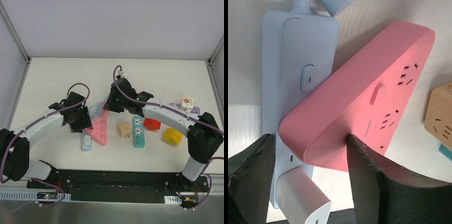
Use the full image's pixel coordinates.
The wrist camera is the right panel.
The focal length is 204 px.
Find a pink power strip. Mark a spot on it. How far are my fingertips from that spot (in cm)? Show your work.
Where the fingertips would meet: at (311, 139), depth ≈ 14.9 cm
Pink power strip: at (360, 107), depth ≈ 13.2 cm
Ahead = object depth - fingertip depth = 13.2 - 14.9 = -1.7 cm
Right of the fingertips ≈ 3.2 cm
Down from the fingertips ≈ -2.3 cm
Distance = √(ahead² + right² + down²) = √((-1.7)² + 3.2² + (-2.3)²) = 4.3 cm
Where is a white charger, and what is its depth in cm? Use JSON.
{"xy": [304, 198], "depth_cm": 15.6}
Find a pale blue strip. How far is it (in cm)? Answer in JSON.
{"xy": [299, 60], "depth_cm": 12.2}
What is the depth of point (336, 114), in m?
0.124
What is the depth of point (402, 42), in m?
0.135
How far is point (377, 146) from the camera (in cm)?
17.3
